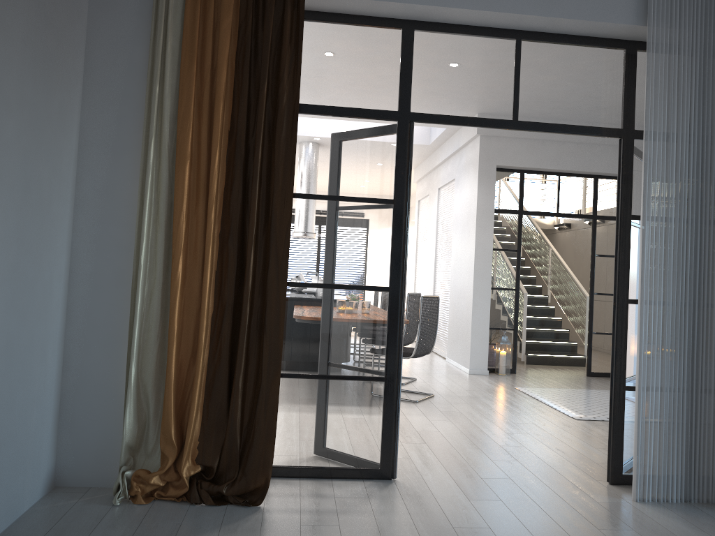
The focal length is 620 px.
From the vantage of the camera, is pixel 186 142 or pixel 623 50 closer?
pixel 186 142

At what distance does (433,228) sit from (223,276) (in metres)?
7.52

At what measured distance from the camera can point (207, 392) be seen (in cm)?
318

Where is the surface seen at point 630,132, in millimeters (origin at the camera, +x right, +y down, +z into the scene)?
(1671, -727, 3783)

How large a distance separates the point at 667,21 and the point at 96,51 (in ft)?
10.5

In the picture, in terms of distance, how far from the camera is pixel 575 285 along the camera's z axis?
9.79 metres

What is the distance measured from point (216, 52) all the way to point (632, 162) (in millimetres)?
2529

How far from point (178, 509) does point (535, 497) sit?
6.23 feet

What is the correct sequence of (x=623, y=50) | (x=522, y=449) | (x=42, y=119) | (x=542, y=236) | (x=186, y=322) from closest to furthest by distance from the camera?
(x=42, y=119)
(x=186, y=322)
(x=623, y=50)
(x=522, y=449)
(x=542, y=236)

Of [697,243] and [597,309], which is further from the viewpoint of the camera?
[597,309]

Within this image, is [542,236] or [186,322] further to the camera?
[542,236]

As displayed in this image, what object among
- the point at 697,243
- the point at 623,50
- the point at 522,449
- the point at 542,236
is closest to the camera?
the point at 697,243

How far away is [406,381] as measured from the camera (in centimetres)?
707

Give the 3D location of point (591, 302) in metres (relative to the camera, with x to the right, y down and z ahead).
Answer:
(3.13, 0.68, 8.26)

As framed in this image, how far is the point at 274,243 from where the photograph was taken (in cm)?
318

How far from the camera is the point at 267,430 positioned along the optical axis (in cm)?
308

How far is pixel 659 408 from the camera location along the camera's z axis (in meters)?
3.47

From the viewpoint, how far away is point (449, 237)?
946cm

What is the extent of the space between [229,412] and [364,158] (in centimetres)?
161

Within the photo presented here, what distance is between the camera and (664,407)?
3.46 meters

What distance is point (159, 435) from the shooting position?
320 cm

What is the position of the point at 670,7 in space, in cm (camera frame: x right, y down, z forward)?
(182, -142, 359)

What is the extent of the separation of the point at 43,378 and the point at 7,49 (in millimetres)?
1517
